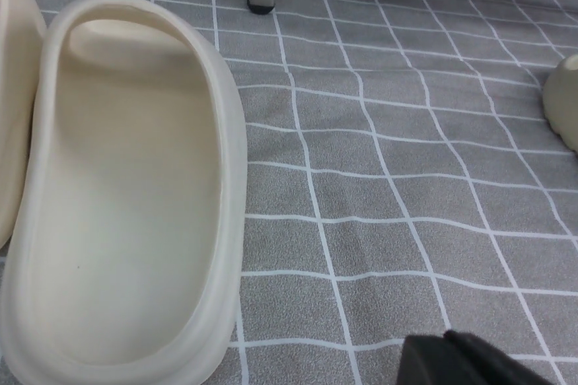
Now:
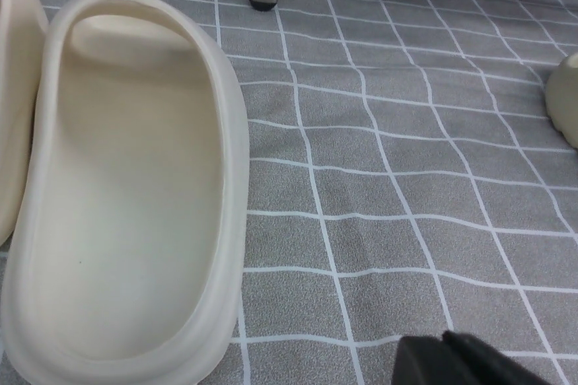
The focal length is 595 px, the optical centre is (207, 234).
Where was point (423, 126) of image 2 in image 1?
[420, 129]
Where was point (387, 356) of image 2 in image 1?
[385, 360]
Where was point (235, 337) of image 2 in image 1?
[233, 341]
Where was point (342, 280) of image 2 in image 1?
[340, 283]
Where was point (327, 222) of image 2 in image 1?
[325, 225]
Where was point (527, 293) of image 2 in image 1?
[525, 296]
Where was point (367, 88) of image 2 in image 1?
[365, 91]
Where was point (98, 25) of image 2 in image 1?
[95, 29]
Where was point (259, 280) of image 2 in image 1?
[258, 284]
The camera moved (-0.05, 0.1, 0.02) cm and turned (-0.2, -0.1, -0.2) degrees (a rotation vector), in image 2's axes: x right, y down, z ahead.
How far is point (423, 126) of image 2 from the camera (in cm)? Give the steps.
Match in image 1: (420, 129)
Lens distortion: small
Without the rotation = (420, 129) rotated by (0.2, 0.1, 0.2) degrees = (422, 128)
Disparity in y = 128 − 126 = 2 px, too small to triangulate
Depth by eye ≈ 38.2 cm
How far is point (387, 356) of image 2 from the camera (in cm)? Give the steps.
Match in image 1: (385, 360)
Lens distortion: small
Without the rotation = (385, 360) rotated by (0.2, 0.1, 0.2) degrees = (386, 359)
Disparity in y = 359 − 356 = 3 px, too small to triangulate
Depth by eye ≈ 24.9 cm
